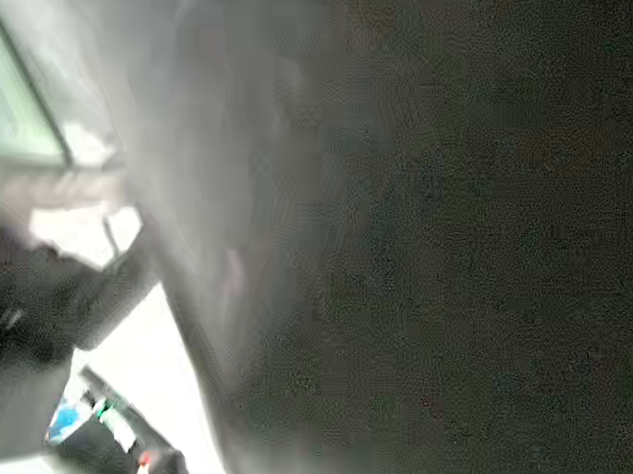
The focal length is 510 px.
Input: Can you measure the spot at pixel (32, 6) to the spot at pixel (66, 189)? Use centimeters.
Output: 9.7 cm
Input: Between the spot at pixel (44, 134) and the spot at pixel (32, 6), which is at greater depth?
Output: the spot at pixel (44, 134)
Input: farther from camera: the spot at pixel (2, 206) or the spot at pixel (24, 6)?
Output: the spot at pixel (24, 6)
